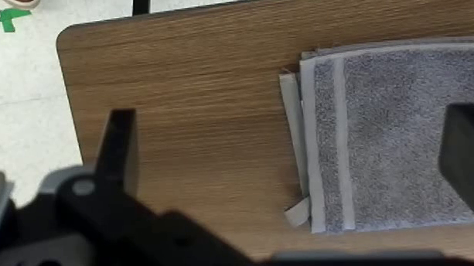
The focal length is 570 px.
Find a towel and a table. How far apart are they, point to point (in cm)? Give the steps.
Towel: at (391, 134), depth ~ 51.5 cm
Table: at (189, 88), depth ~ 54.1 cm
Offset across the image ~ 18.8 cm
Depth offset = 54.1 - 51.5 = 2.6 cm
Distance = sqrt(offset across the image**2 + depth offset**2) = sqrt(18.8**2 + 2.6**2) = 19.0 cm
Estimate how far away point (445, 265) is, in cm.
9.4
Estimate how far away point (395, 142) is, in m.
0.517
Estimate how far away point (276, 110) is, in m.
0.540
